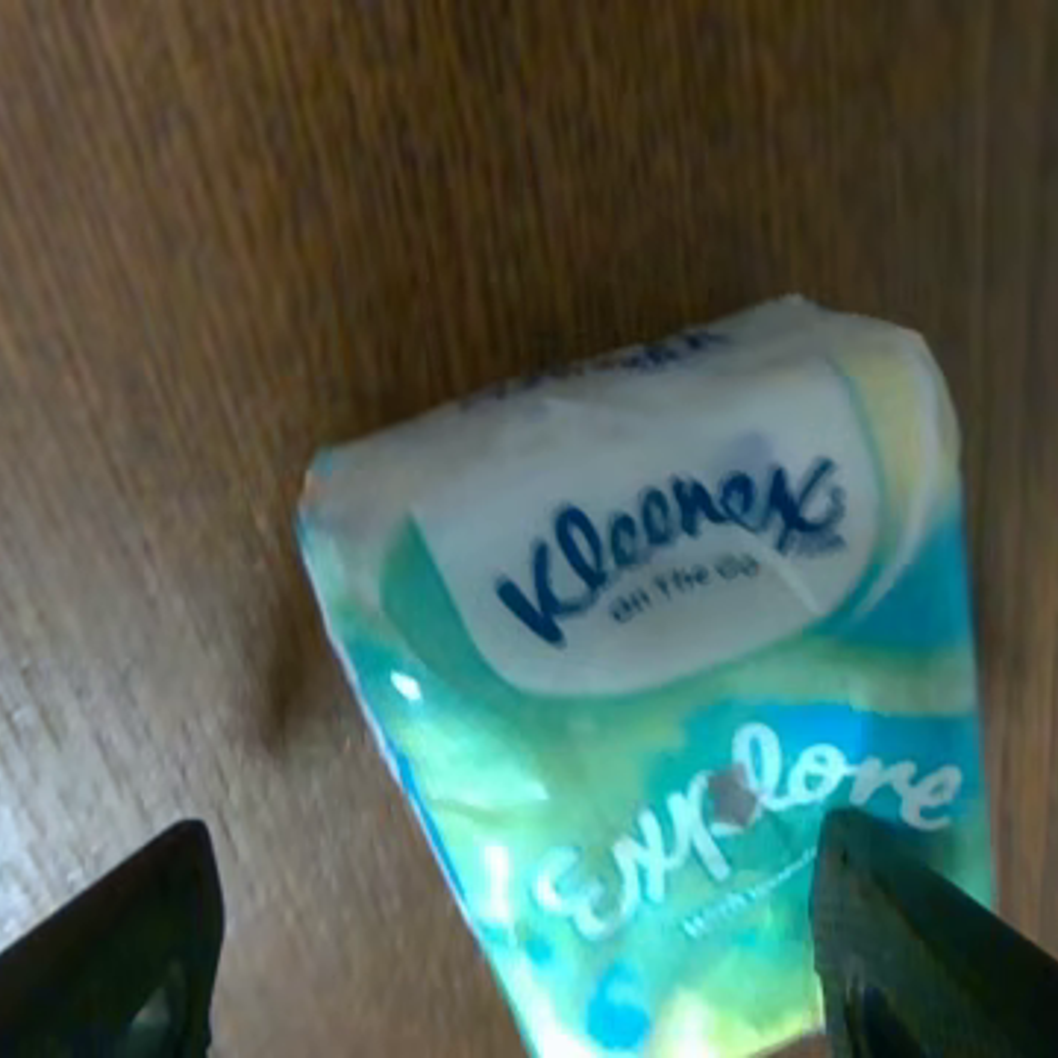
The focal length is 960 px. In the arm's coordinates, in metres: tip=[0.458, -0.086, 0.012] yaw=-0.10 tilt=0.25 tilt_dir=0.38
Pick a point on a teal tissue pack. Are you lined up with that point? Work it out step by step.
Teal tissue pack: at (633, 553)
Spot straight below the gripper: (513, 868)
Gap right in the image ≈ 0.006 m
Gap up in the image ≈ 0.037 m
Image right, in the arm's axes = (cos(yaw), sin(yaw)) = (cos(-0.10), sin(-0.10)) = (0.995, -0.100)
Image up, in the arm's axes = (-sin(yaw), cos(yaw)) = (0.100, 0.995)
Move = gap right × image right + gap up × image up = 0.006 × (0.995, -0.100) + 0.037 × (0.100, 0.995) = (0.010, 0.036) m
New position = tip + move = (0.458, -0.086) + (0.010, 0.036) = (0.468, -0.050) m
Distance to move = √(0.010² + 0.036²) = 0.037 m
Lined up (within 0.02 m)? 0.037 ≥ 0.02, so no
